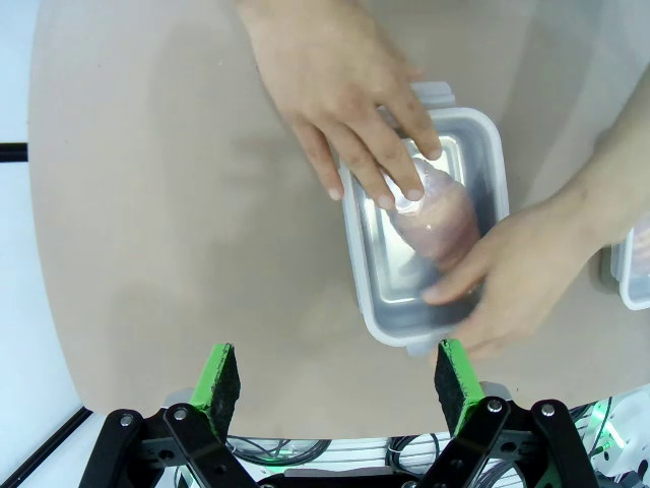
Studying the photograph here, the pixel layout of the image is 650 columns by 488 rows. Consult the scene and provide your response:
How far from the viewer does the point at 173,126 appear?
1.106 feet

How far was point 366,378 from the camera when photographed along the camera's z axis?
38.5 cm

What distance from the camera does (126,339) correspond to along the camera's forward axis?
1.292 ft

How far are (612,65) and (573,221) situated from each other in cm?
28.7

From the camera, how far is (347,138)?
0.230 meters

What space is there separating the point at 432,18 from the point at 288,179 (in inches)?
8.47

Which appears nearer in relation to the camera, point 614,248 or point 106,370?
point 614,248

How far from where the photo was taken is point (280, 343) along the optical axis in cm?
38.1

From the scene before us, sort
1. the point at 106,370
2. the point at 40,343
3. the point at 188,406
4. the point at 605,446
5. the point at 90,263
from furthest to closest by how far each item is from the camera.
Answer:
the point at 40,343 → the point at 605,446 → the point at 106,370 → the point at 90,263 → the point at 188,406

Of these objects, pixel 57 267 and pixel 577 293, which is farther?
pixel 57 267

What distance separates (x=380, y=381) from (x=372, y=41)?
0.332 meters

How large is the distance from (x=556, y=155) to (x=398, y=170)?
213 millimetres

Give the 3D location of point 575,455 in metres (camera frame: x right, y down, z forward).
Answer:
(0.064, 0.053, 0.068)

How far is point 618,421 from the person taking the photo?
0.503 m

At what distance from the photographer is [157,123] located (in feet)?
1.107

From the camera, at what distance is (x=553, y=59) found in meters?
0.298

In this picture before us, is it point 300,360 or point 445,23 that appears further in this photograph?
point 300,360

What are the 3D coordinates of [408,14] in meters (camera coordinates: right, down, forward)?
(0.081, -0.227, 0.301)

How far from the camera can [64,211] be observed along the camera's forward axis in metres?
0.364

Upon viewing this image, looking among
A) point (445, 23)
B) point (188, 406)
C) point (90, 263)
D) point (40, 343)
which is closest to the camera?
point (188, 406)

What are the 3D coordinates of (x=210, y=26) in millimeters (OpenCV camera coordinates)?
(-115, -224, 313)

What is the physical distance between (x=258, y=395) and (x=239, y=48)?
374mm

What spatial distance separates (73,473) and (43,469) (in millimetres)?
224
